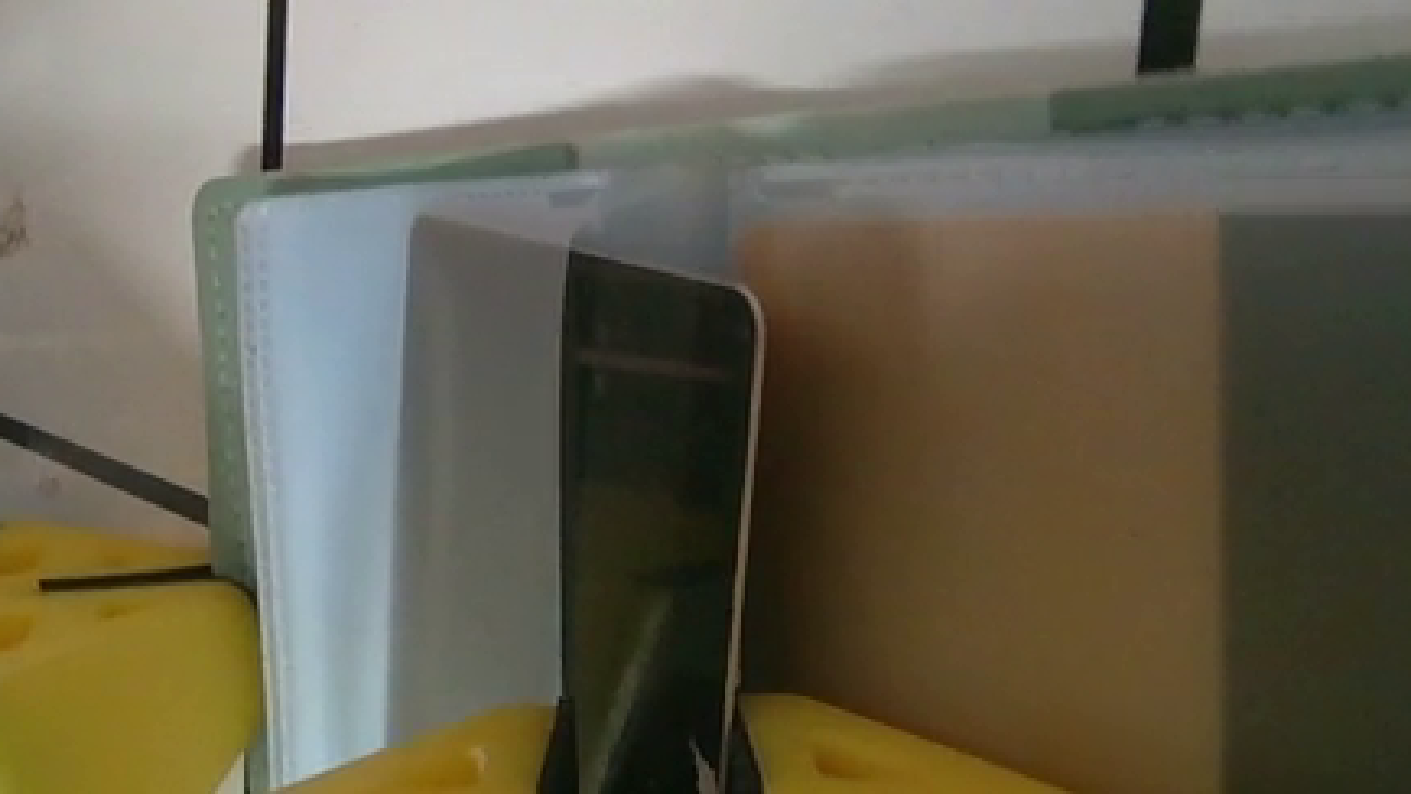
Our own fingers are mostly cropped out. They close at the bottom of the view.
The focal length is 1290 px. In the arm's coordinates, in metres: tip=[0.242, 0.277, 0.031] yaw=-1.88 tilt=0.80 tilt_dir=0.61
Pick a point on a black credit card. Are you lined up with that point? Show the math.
Black credit card: pixel (651, 577)
Spot straight below the gripper: (655, 764)
Error right in the image ≈ -0.001 m
Error up in the image ≈ 0.013 m
Image right, in the arm's axes = (cos(yaw), sin(yaw)) = (cos(-1.88), sin(-1.88)) = (-0.304, -0.953)
Image up, in the arm's axes = (-sin(yaw), cos(yaw)) = (0.953, -0.304)
Move = error right × image right + error up × image up = -0.001 × (-0.304, -0.953) + 0.013 × (0.953, -0.304) = (0.013, -0.003) m
New position = tip + move = (0.242, 0.277) + (0.013, -0.003) = (0.255, 0.274) m
Length of the move = √(0.013² + (-0.003)²) = 0.013 m
Lined up (within 0.02 m)? 0.013 < 0.02, so yes
